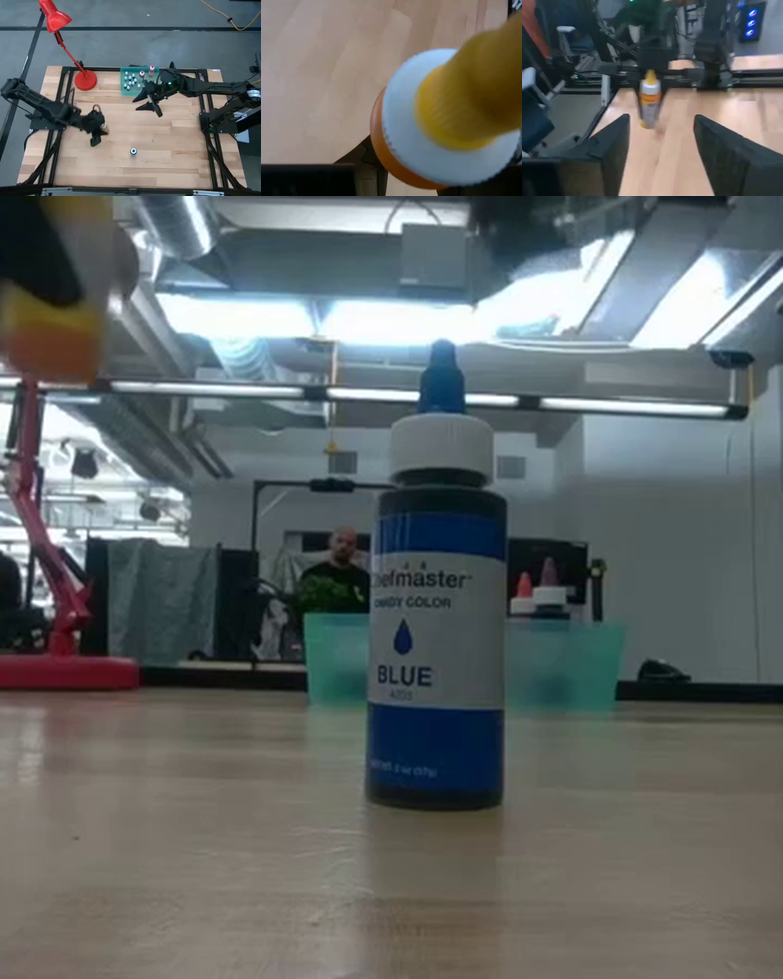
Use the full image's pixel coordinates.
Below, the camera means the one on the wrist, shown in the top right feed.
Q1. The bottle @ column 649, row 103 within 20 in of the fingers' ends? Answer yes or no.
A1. yes

